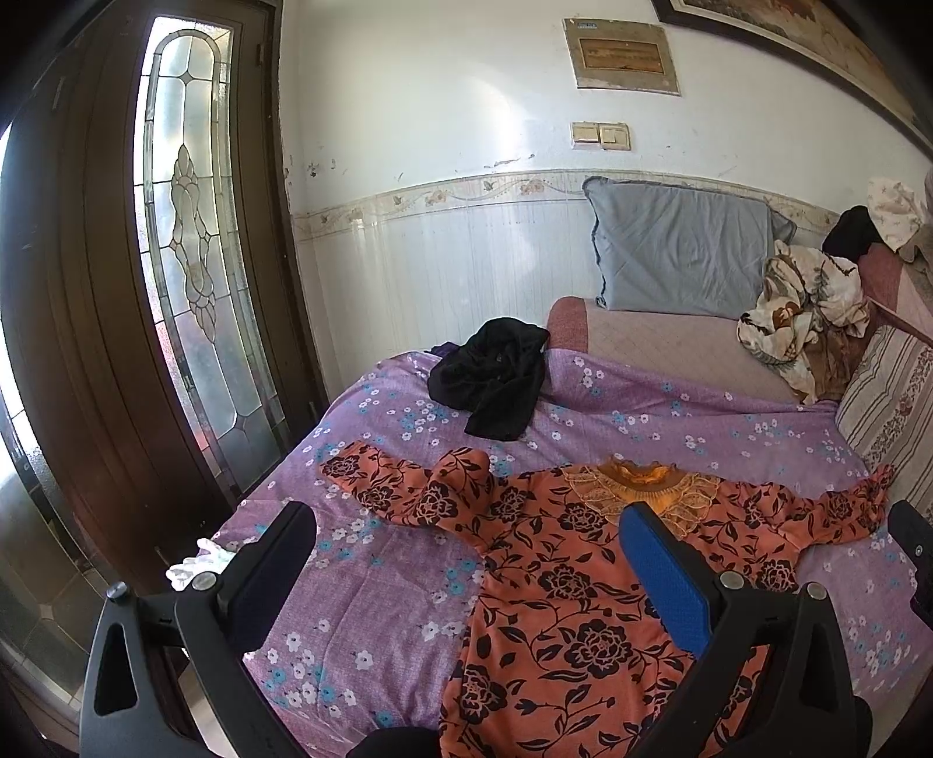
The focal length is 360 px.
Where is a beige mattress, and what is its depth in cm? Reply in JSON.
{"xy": [698, 348], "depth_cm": 72.6}
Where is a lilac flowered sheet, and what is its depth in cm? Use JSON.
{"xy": [357, 653], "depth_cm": 32.7}
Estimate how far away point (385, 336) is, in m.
1.25
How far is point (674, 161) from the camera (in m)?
0.73
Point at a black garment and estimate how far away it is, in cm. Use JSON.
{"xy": [494, 377], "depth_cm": 81.7}
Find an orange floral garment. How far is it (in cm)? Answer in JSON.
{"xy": [568, 664], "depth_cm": 29.5}
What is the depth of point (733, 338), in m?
0.70
